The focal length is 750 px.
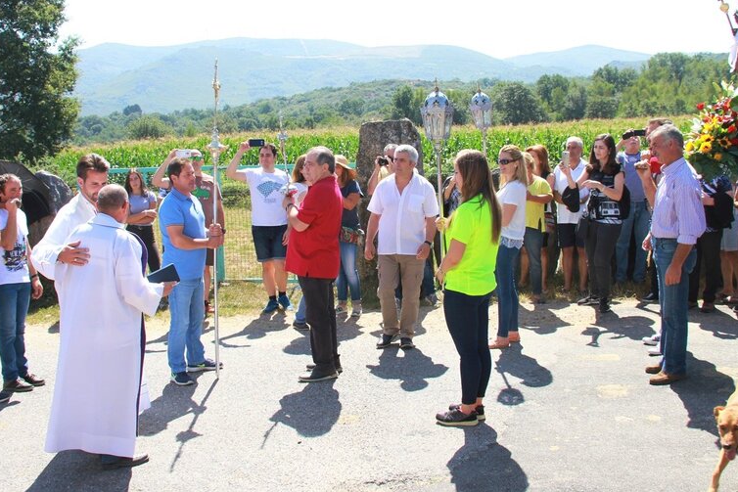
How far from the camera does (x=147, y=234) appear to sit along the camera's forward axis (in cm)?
947

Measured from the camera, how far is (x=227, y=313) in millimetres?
9362

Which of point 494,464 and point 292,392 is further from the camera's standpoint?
point 292,392

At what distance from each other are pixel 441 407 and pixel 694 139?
309cm

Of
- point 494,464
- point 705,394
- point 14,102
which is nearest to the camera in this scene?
point 494,464

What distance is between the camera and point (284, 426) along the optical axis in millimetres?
5677

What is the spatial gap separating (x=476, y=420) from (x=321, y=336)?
67.3 inches

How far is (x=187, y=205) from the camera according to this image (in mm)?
6523

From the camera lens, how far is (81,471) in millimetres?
4983

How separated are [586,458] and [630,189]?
501 cm

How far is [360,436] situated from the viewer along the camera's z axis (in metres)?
5.45

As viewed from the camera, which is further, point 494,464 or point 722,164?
point 722,164

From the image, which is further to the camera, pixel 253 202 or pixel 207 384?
pixel 253 202

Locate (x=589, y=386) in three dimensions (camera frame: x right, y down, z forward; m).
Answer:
(1.83, 1.17, 6.24)

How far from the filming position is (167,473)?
4.93 meters

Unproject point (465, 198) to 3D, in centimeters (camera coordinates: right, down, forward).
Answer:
(69, -35, 539)

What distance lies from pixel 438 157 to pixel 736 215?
394 cm

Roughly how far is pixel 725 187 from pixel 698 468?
432 centimetres

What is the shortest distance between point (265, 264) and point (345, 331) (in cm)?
149

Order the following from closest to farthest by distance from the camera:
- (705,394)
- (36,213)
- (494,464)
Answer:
(494,464) < (705,394) < (36,213)

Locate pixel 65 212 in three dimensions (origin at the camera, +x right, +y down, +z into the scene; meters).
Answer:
(-2.34, -0.26, 5.69)

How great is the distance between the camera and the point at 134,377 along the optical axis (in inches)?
196

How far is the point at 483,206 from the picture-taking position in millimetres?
5340
